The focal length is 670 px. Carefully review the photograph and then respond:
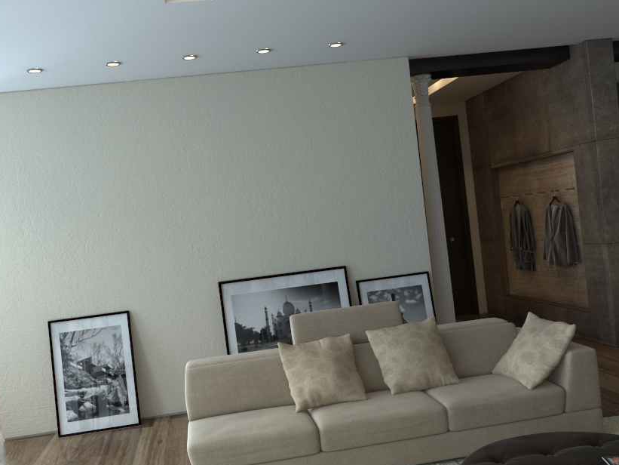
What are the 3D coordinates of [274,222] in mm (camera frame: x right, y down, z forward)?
(-317, -92, 6093)

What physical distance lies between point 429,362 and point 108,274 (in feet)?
9.76

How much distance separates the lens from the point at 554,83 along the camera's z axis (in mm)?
7221

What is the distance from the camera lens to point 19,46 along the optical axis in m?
4.53

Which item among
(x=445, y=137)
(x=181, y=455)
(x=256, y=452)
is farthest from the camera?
(x=445, y=137)

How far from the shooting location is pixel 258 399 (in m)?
4.37

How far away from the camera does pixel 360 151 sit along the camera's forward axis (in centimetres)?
623

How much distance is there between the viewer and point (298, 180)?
20.1 feet

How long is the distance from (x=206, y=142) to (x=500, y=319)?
2.93 metres

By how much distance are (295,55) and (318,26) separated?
2.55 feet

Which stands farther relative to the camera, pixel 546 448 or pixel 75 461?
pixel 75 461

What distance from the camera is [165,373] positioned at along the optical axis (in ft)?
19.4

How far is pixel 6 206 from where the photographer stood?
5702 millimetres

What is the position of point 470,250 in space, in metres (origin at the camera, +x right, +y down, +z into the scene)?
(2.26, 0.26, 9.48)

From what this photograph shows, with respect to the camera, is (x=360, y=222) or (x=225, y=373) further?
(x=360, y=222)

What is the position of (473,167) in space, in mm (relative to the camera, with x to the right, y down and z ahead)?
(2283, -908, 9476)

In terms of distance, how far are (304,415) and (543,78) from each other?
5029 mm

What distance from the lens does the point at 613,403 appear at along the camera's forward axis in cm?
494

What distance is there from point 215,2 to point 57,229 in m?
2.67

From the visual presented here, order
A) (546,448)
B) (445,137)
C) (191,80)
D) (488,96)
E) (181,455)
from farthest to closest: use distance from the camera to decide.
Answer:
(445,137) → (488,96) → (191,80) → (181,455) → (546,448)

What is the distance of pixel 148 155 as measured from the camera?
5.91 m

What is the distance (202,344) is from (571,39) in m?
4.49

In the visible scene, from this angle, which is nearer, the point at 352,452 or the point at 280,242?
the point at 352,452
